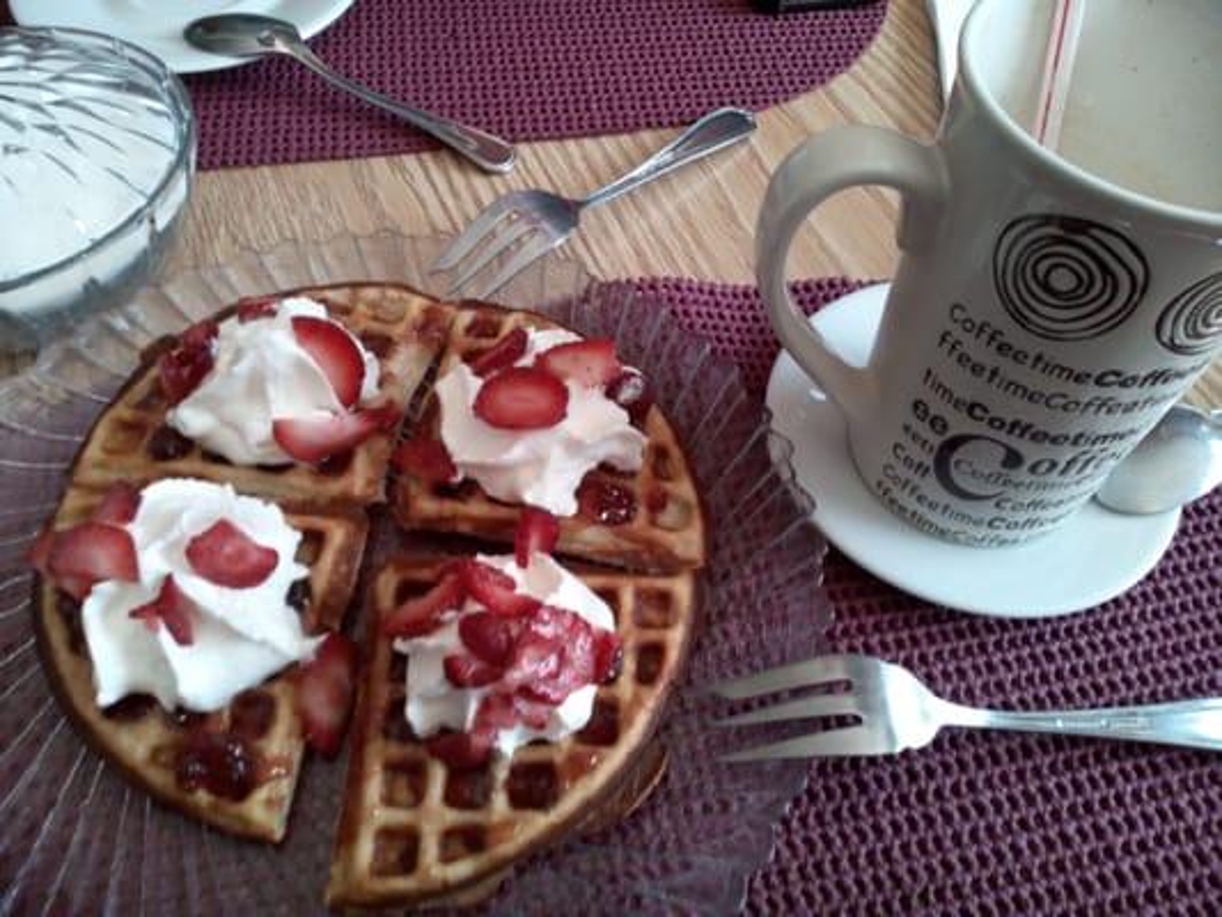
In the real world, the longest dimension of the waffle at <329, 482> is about 117 millimeters.
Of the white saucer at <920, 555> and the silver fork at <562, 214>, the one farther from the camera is the silver fork.
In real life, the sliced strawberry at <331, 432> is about 37 millimeters long.
